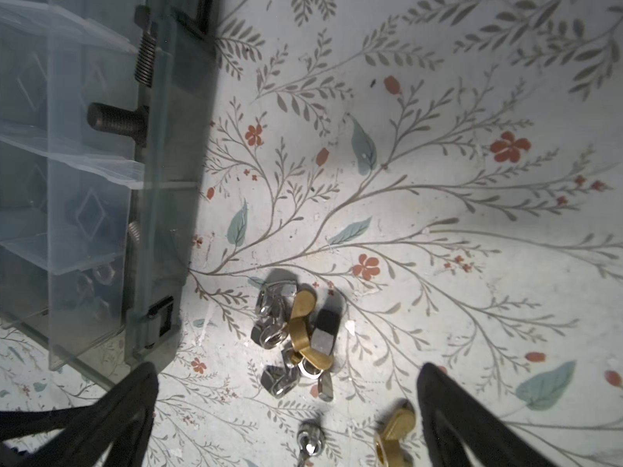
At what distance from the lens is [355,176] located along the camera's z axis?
15.6cm

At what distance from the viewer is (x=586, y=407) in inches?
5.85

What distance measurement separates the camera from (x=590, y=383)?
14.6 cm

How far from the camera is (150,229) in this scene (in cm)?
14.5

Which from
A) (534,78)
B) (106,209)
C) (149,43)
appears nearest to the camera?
(534,78)

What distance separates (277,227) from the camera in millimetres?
175

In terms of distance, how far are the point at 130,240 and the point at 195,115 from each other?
0.395 feet

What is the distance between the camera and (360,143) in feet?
0.500

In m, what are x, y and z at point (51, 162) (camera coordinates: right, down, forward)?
(-0.152, -0.039, 0.138)

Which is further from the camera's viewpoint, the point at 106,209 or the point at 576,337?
the point at 106,209

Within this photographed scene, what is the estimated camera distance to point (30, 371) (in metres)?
0.294

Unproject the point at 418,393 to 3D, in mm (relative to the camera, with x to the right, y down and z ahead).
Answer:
(40, 56, 104)

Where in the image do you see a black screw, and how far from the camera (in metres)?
(117,121), 0.152 metres

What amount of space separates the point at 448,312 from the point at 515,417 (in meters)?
0.064

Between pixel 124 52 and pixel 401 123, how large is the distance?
181mm

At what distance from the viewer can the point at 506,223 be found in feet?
0.467

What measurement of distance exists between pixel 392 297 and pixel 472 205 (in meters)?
0.065

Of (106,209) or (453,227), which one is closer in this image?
(453,227)
